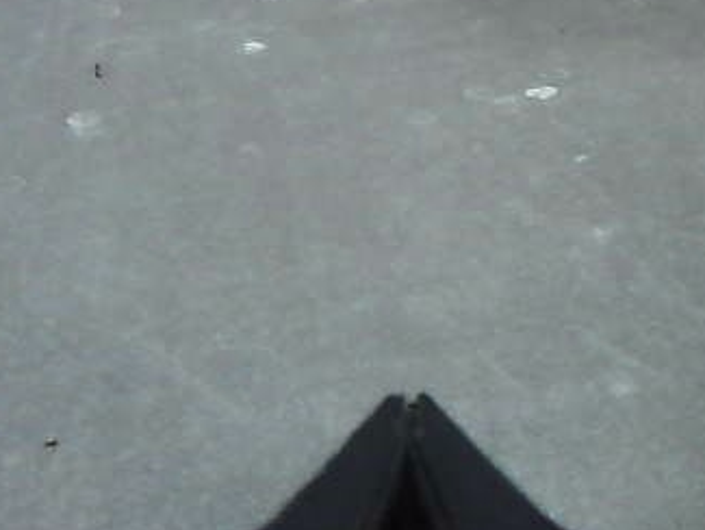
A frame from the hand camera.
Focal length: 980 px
### Out of pixel (x=571, y=55) and pixel (x=593, y=424), which one is the farther away?
pixel (x=571, y=55)

### From pixel (x=571, y=55), how far is pixel (x=259, y=509), in cm? Say it as you would aloud.
thirty centimetres

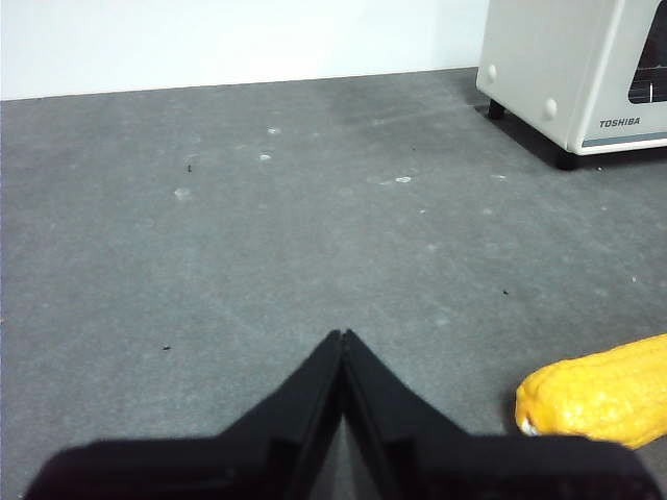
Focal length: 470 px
### Out of the oven at (x=584, y=73) and pixel (x=318, y=404), which one is the farther away?
the oven at (x=584, y=73)

### From the oven at (x=584, y=73), how far is pixel (x=318, y=404), in cm? Say it as you would aloud.
forty-two centimetres

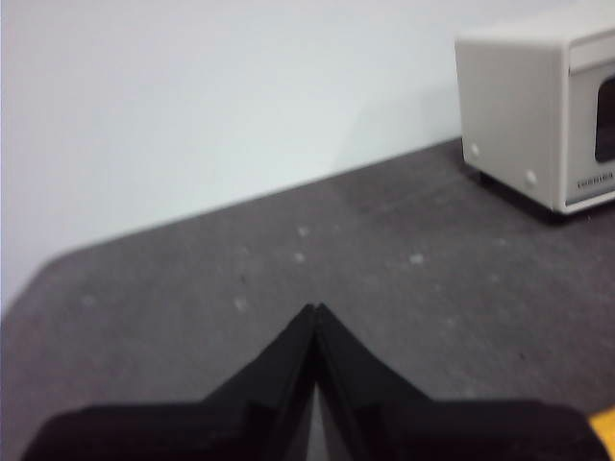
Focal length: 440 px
### Out of the oven at (x=524, y=106) and pixel (x=252, y=181), which one is the farther away?
pixel (x=252, y=181)

### From the oven at (x=524, y=106), how far is pixel (x=541, y=240), in cm? Say it as you would aloud.
fourteen centimetres

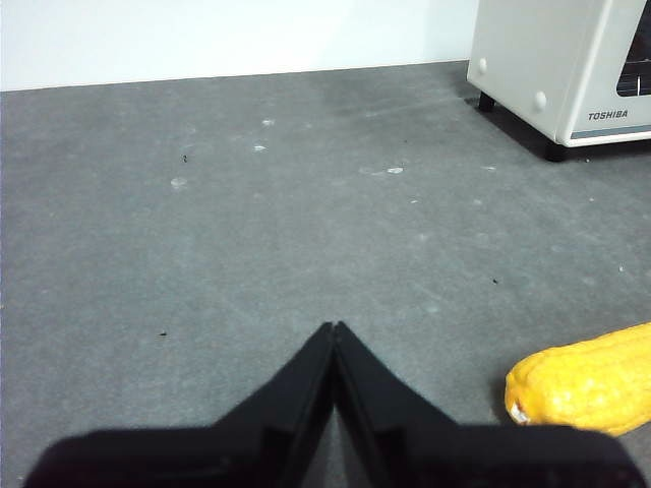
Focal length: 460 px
### Out of the table at (x=255, y=225) and pixel (x=357, y=126), which one is the farther away?
pixel (x=357, y=126)

### From the table at (x=255, y=225), how far is pixel (x=178, y=125), in cm? Say it as you would aloud.
twenty-four centimetres

